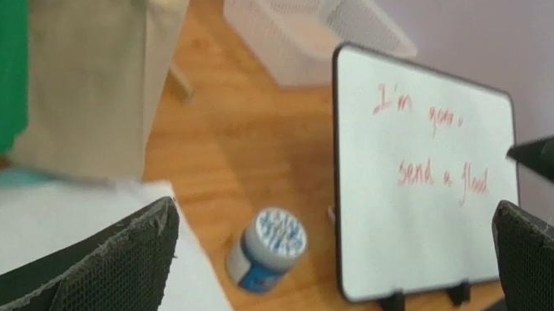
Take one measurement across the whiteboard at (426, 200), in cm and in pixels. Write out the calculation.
True size ≈ 29.8 cm
Edges: (423, 67), (429, 291)
Size in pixels = sqrt((429 - 423)^2 + (291 - 67)^2) = 224 px
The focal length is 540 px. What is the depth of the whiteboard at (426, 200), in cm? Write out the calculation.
Depth = focal length * true size / size in pixels = 540 * 29.8 / 224 = 71.8 cm
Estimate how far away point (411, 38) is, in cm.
108.8
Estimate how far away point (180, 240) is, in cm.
55.3
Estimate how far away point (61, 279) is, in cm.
8.7
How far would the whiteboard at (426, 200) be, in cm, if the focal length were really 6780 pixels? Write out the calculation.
Depth = focal length * true size / size in pixels = 6780 * 29.8 / 224 = 902.0 cm
